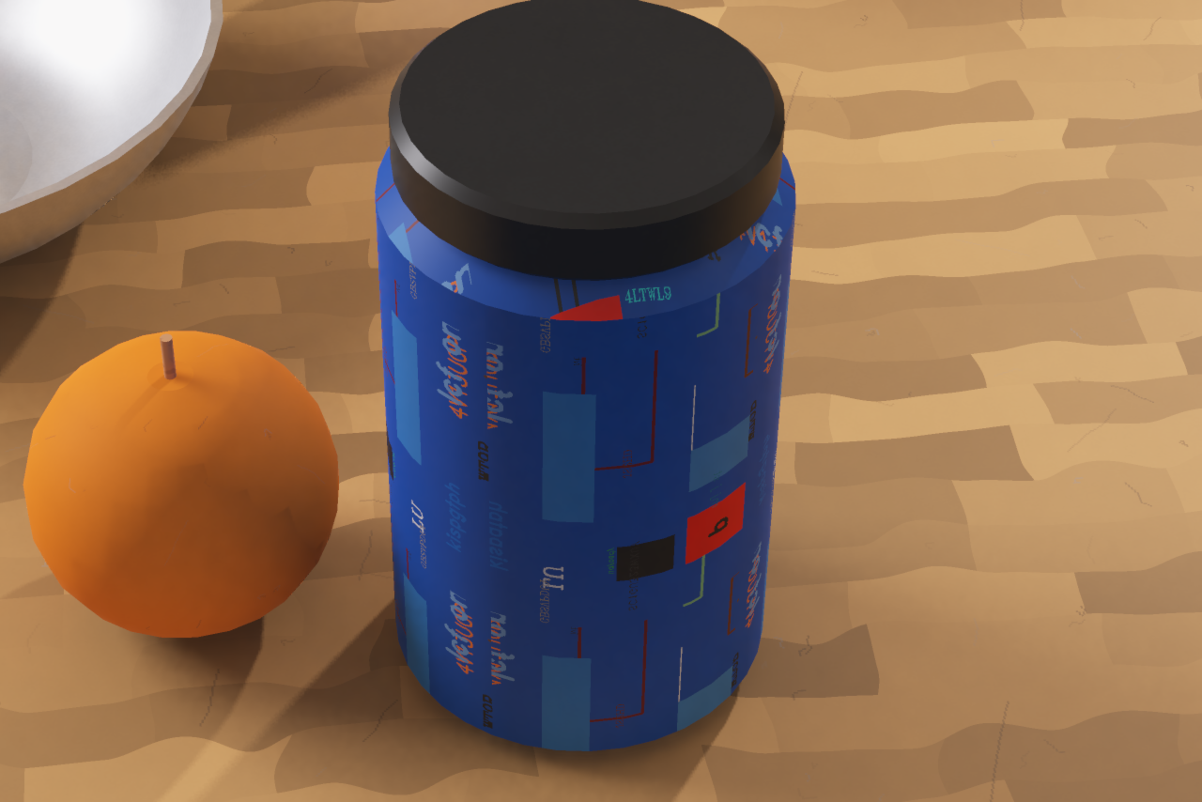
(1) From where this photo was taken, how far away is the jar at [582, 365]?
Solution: The depth is 49.3 cm.
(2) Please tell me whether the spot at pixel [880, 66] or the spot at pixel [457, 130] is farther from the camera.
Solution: That would be the spot at pixel [880, 66].
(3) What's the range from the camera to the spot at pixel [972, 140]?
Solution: It's about 73.3 cm away.
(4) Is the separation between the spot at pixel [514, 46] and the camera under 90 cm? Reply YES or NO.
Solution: YES
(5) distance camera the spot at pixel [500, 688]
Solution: Roughly 55.4 cm from the viewpoint.
